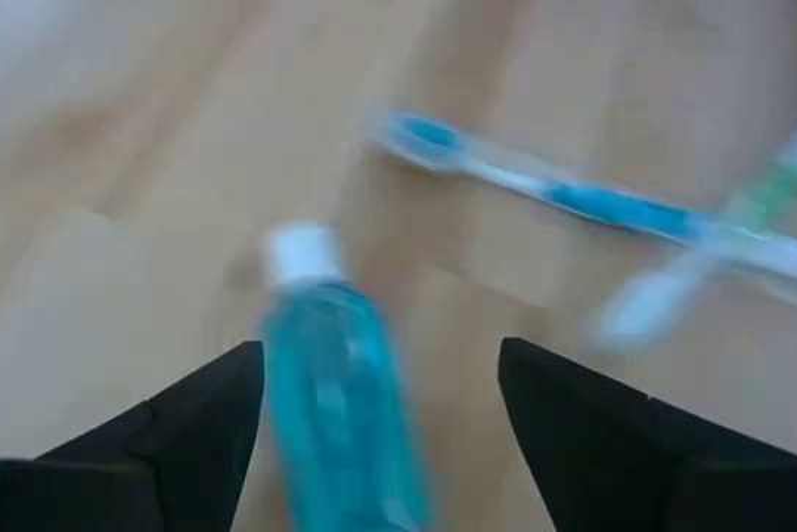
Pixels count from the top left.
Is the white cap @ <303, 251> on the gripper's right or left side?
left

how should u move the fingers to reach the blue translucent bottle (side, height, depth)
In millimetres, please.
left 7 millimetres, then down 42 millimetres, then forward 3 millimetres

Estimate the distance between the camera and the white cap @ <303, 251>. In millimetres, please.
around 149 millimetres

